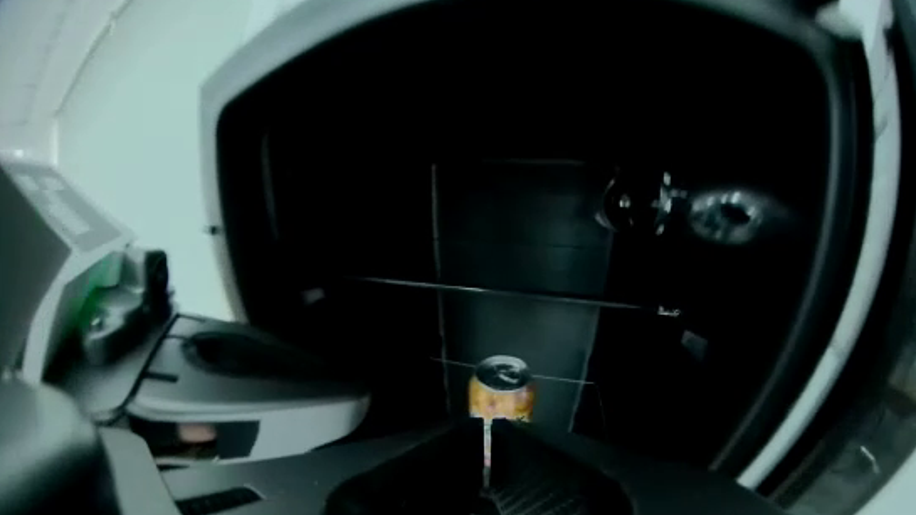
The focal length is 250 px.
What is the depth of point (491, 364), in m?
0.243
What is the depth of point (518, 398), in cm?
21.7
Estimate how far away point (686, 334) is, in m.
0.148
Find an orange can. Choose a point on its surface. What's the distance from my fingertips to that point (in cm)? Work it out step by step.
Where the fingertips would meet: pixel (477, 416), depth ≈ 10.7 cm
Orange can: pixel (501, 389), depth ≈ 21.7 cm
Ahead = object depth − fingertip depth = 21.7 − 10.7 = 11.0 cm
Right of the fingertips ≈ 1.5 cm
Down from the fingertips ≈ 2.9 cm
Straight-line distance = √(ahead² + right² + down²) = √(11.0² + 1.5² + 2.9²) = 11.5 cm
